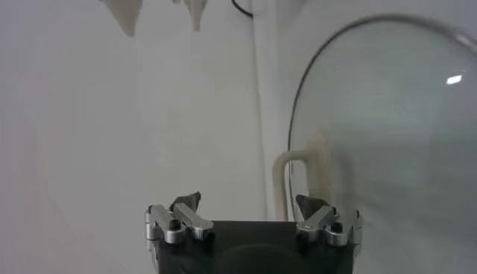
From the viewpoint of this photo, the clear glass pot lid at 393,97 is sixteen centimetres away.
